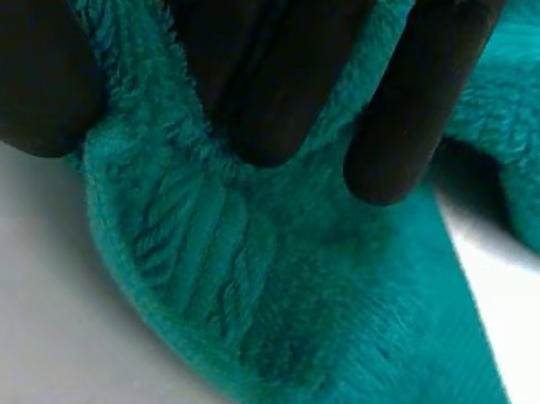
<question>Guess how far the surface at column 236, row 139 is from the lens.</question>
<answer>About 0.127 metres.</answer>
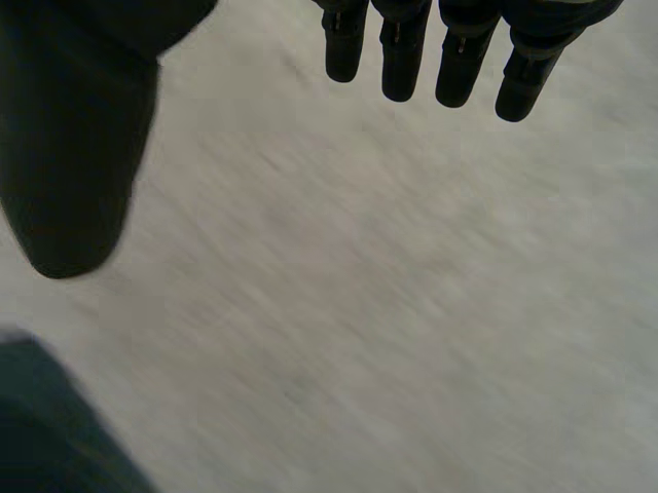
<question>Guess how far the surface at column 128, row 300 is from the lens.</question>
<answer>About 0.581 metres.</answer>
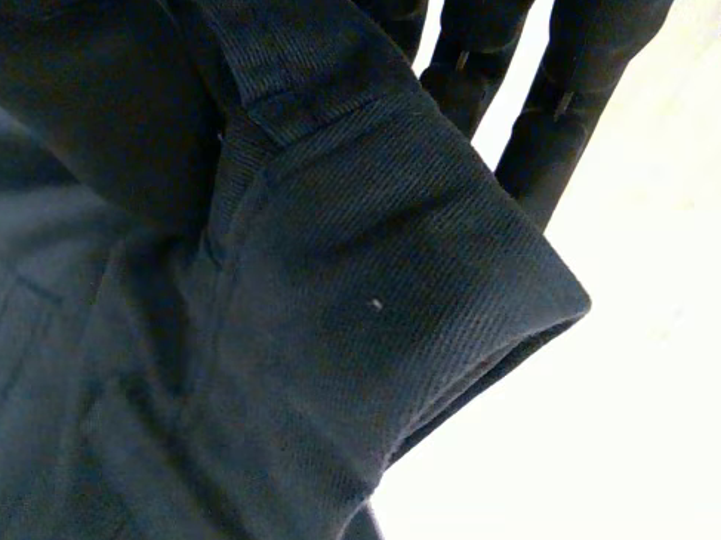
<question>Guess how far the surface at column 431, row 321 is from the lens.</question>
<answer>About 0.068 metres.</answer>
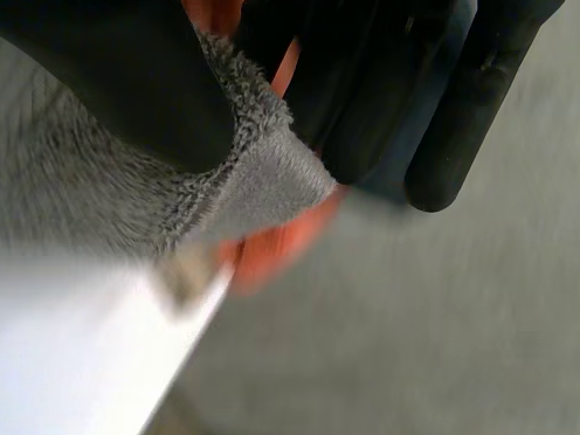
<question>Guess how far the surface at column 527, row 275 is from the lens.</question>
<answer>About 0.712 metres.</answer>
